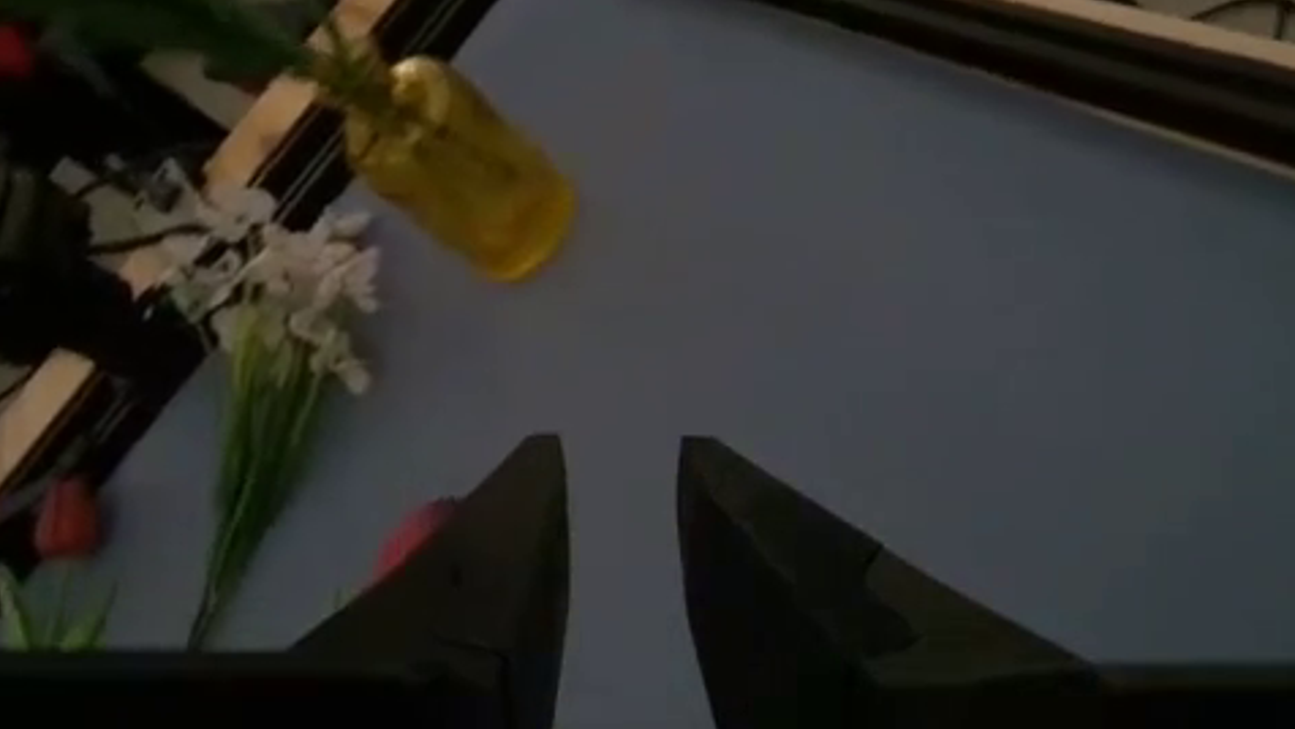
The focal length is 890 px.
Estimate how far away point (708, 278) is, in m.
0.365
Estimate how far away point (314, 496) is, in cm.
43.8
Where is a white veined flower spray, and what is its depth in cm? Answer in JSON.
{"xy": [303, 286], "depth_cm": 45.2}
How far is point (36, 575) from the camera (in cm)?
53.9
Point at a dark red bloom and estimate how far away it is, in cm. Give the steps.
Pixel: (66, 523)
Endpoints: (66, 480), (66, 556)
Size in the image = 556 - 480 = 76 px
Actual size ≈ 4.3 cm
Distance from the camera = focal length * actual size / size in the image = 890 * 4.3 / 76 = 50.4 cm
